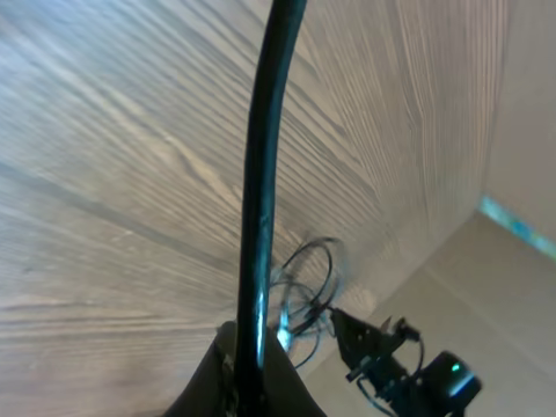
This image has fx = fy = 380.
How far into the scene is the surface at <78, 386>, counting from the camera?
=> around 38.9 centimetres
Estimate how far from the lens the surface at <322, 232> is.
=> around 52.8 centimetres
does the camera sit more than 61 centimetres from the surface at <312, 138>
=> nope
